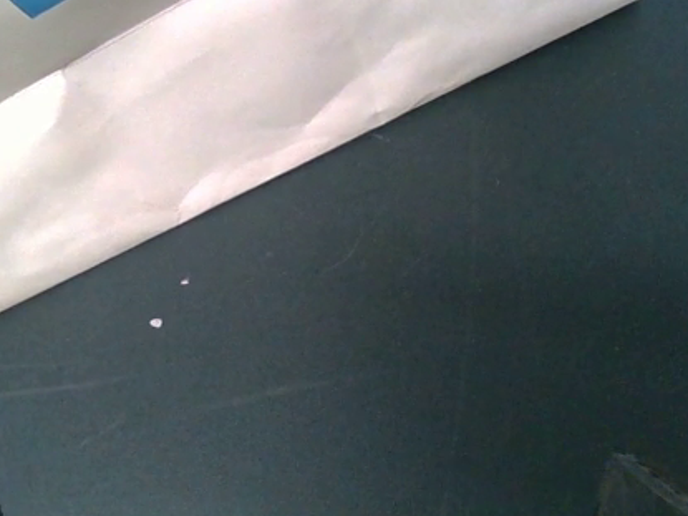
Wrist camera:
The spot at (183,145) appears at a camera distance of 20.6 cm.
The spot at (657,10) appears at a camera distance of 22.1 cm.
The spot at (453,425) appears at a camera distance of 18.8 cm.
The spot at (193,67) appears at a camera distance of 18.4 cm.
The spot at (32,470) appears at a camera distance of 21.3 cm.
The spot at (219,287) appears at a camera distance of 22.2 cm.
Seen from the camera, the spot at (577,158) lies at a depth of 20.9 cm.
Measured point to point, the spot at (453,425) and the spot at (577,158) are 9.1 cm apart.
